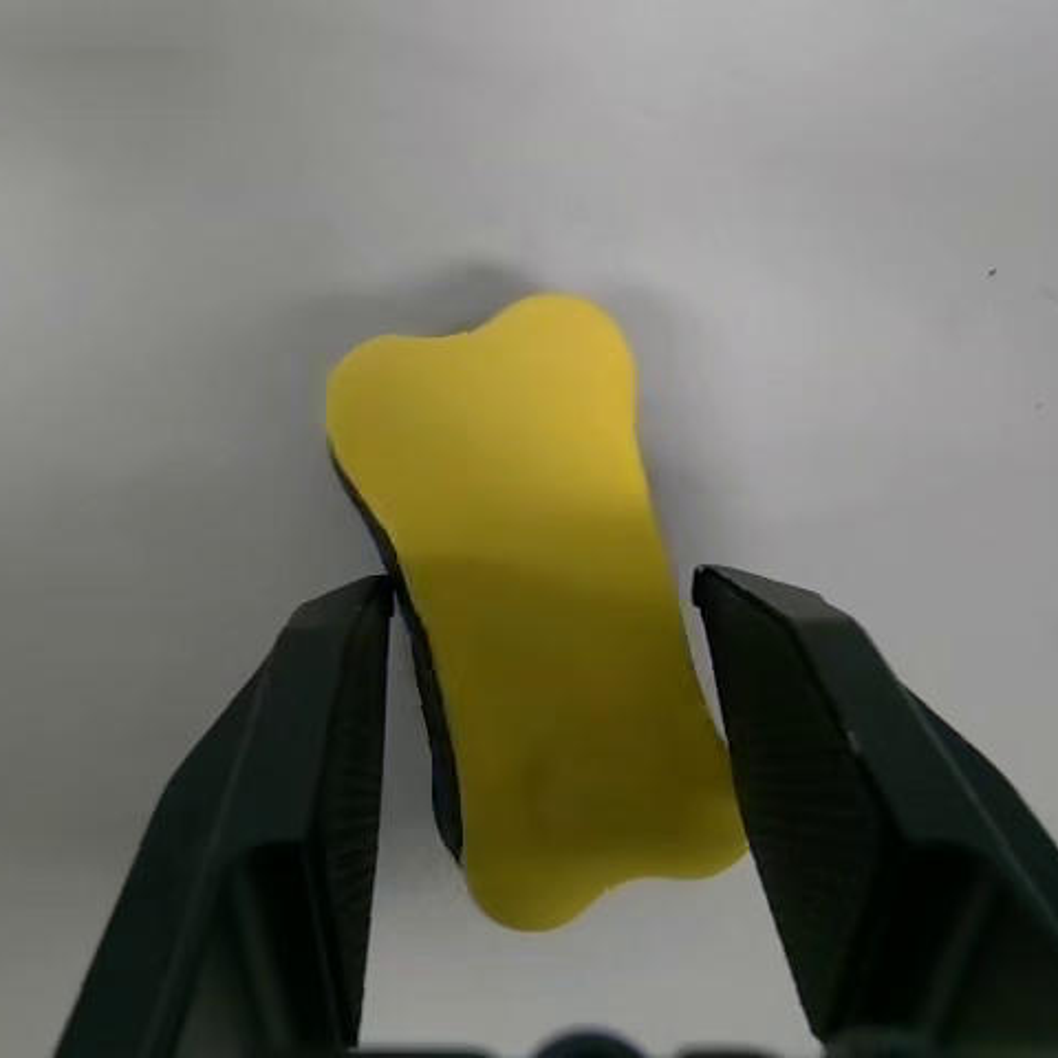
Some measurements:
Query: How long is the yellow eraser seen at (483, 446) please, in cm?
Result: 6.4cm end to end.
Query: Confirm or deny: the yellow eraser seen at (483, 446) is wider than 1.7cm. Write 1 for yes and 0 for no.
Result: 1
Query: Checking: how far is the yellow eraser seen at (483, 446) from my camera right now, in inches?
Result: 3.9in.
